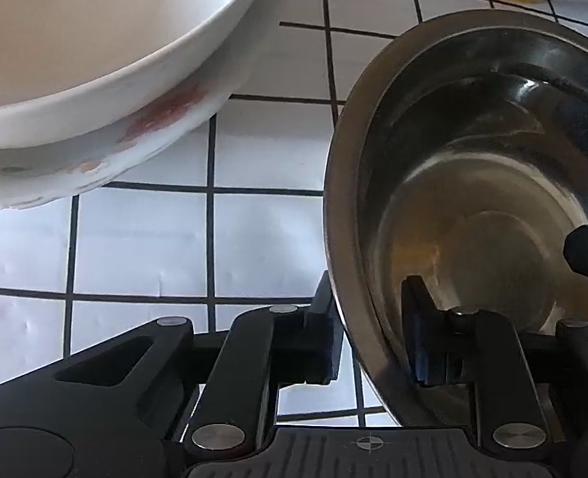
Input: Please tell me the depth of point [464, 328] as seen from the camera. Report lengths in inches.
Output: around 3.9in
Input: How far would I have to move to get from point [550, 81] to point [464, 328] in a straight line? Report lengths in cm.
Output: around 12.5cm
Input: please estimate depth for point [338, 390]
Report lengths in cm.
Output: around 16.6cm
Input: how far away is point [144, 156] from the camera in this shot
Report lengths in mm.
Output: around 137mm
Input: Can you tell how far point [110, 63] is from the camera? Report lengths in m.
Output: around 0.169m
